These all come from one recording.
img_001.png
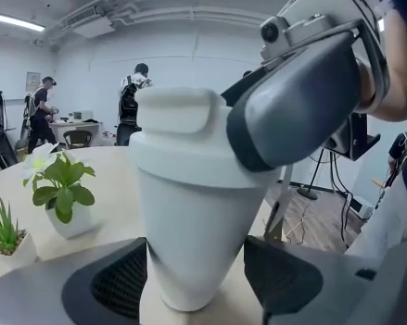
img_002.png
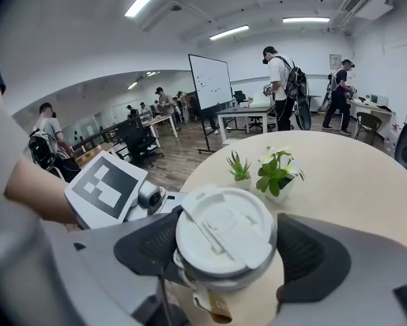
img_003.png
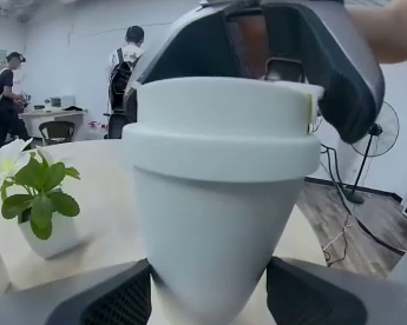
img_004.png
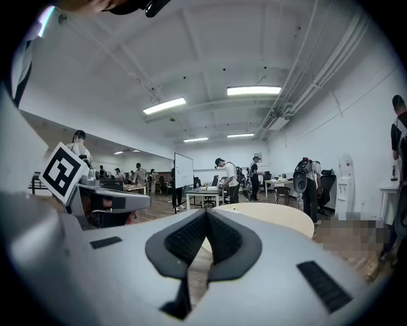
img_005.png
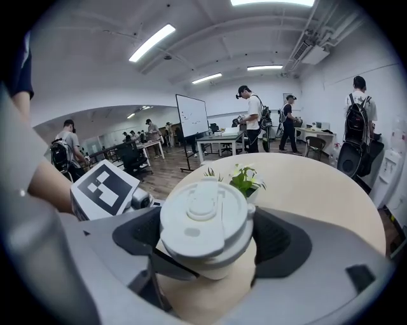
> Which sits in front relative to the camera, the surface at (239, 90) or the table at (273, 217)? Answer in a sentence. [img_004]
The nearer one is the table at (273, 217).
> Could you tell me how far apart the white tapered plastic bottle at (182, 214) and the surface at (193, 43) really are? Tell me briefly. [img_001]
Best guess: 3.24 m.
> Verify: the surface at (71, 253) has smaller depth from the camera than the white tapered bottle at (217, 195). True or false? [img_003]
false
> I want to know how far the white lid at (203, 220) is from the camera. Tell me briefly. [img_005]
Looks like 0.07 m.
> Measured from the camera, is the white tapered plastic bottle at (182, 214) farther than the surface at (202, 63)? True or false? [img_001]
false
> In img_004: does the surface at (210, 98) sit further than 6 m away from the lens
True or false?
false
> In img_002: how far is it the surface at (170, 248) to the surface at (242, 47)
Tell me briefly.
Roughly 5.14 m in a straight line.
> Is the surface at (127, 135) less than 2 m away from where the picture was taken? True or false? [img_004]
false
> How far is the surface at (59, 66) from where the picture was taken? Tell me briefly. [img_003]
2.77 m from the camera.
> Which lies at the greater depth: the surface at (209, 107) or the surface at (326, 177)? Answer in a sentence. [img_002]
The surface at (209, 107) is further.
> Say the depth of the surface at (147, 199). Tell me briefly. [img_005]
Somewhere near 0.13 m.
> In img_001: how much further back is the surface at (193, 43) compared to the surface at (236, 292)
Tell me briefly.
Around 2.14 m deeper.
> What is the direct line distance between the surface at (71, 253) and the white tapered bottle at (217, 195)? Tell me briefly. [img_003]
approx 0.26 m
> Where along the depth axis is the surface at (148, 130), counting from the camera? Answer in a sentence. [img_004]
It's about 3.74 m away.
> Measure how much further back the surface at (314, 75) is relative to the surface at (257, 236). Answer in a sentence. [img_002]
It's 2.24 m farther away.
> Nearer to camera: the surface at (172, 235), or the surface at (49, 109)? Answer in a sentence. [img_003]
The surface at (172, 235) is nearer.
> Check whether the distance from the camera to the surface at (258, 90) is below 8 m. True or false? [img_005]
true
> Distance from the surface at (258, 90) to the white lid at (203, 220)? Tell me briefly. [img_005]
5.14 m or so.
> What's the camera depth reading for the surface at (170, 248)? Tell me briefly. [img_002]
Somewhere near 0.08 m.
